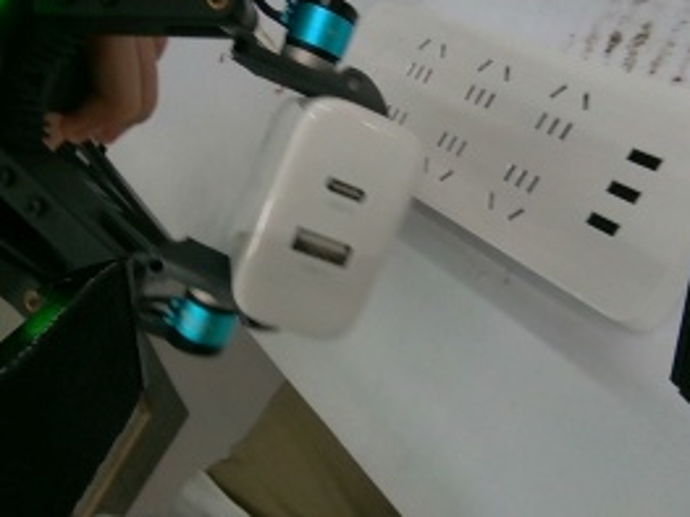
[request] How much jaw opening does the white charger require, in centimeters?
[reply] 3.0cm.
[request] How far do you reckon the white charger at (329, 198) is from the white power strip at (594, 166), in centimeters?
[reply] 15.3cm.
[request] How long is the white charger physically, in centimeters?
[reply] 4.6cm.
